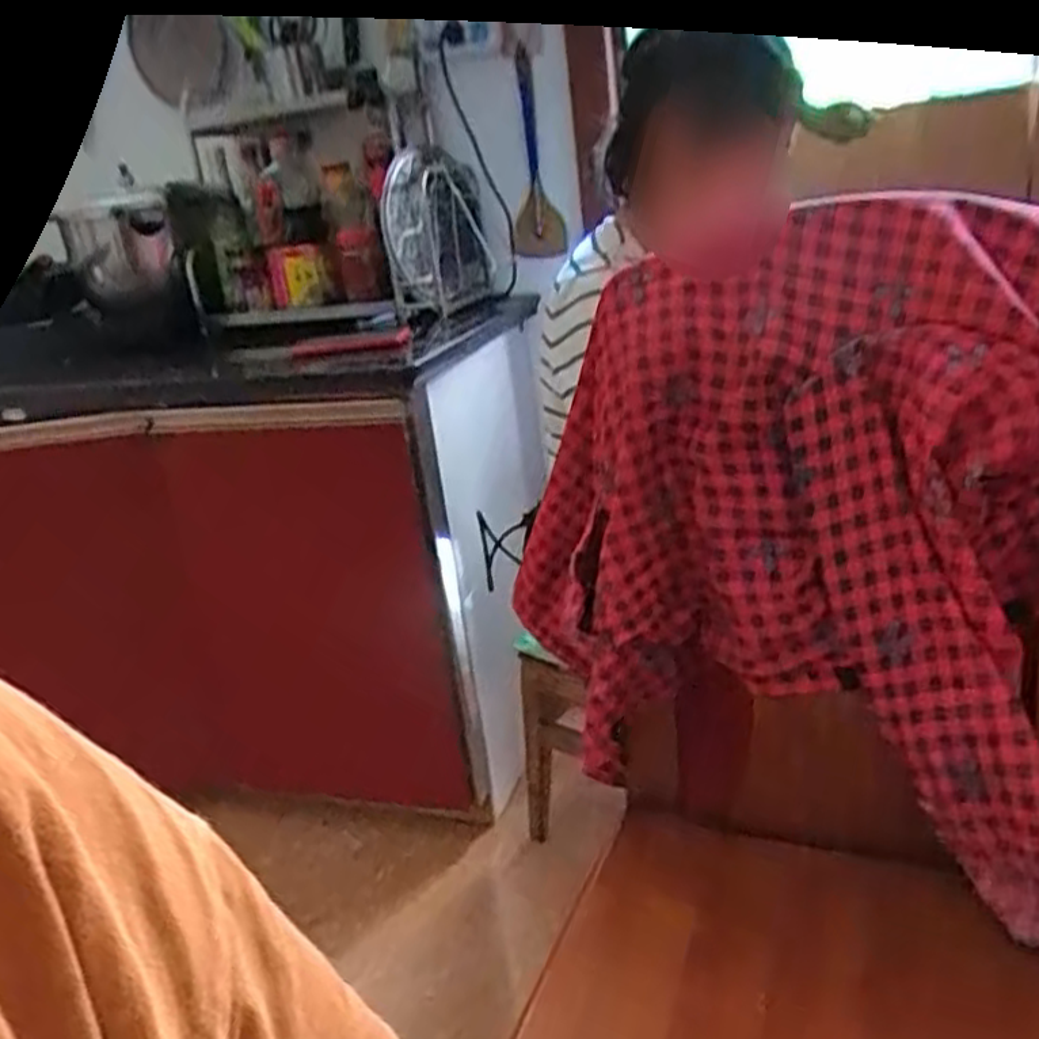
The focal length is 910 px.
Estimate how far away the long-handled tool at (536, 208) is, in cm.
163.2
